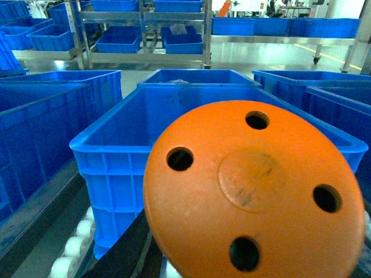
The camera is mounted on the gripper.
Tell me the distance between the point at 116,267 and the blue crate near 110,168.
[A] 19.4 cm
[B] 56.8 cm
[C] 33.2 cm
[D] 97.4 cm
[A]
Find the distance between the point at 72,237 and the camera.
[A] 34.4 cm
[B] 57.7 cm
[A]
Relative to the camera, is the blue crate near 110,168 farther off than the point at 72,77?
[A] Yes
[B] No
[B]
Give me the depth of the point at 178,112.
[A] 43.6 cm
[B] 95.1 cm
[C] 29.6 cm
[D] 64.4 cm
[D]
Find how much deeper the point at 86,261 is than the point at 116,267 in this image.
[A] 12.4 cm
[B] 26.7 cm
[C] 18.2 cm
[B]
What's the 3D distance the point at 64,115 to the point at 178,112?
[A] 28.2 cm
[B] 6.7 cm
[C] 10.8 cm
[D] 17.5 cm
[A]
